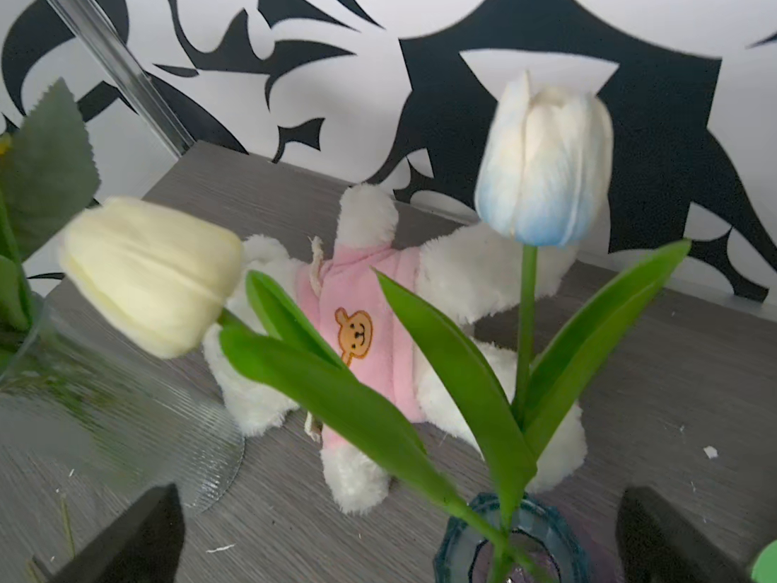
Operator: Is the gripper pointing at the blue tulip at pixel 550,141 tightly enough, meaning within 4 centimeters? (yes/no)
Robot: No
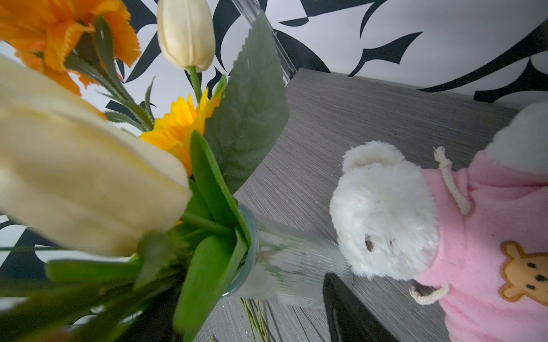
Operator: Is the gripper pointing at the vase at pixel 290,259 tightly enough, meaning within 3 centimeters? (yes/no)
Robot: No
